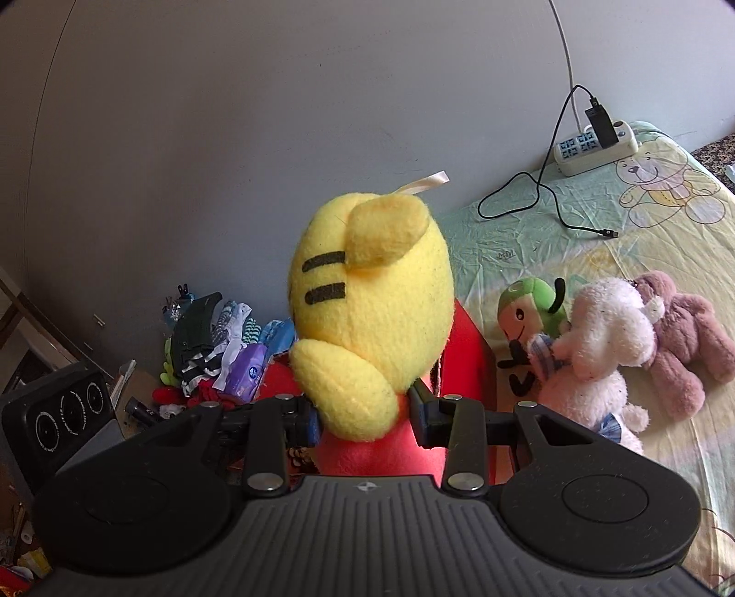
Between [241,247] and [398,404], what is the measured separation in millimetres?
898

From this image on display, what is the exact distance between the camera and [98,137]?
0.703 metres

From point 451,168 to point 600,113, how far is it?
33.2 centimetres

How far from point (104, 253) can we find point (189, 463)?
4.722 feet

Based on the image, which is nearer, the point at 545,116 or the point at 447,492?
the point at 447,492

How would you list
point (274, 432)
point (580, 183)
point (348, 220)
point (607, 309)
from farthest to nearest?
1. point (580, 183)
2. point (607, 309)
3. point (348, 220)
4. point (274, 432)

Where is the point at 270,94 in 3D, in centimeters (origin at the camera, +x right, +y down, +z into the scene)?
(-20.5, -42.4, 60.5)

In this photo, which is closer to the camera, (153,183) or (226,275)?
(153,183)

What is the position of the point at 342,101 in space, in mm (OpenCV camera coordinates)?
(-51, -390, 599)

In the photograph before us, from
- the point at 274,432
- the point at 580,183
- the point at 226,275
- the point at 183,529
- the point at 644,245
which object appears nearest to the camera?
the point at 183,529

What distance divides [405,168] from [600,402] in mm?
594

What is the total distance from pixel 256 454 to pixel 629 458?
81 mm

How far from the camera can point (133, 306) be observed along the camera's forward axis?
125.5 centimetres

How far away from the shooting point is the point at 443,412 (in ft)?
0.320

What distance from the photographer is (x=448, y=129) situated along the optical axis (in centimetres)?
60.4

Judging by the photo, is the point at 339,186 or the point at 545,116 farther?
the point at 339,186

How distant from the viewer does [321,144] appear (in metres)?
0.674

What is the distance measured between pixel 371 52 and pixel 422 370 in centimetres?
62.5

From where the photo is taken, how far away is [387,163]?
68.0 cm

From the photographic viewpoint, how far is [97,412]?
143 millimetres

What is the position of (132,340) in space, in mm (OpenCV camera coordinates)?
(-1241, 224, 1488)

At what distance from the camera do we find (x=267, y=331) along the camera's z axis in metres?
0.989

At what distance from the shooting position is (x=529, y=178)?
23.94 inches
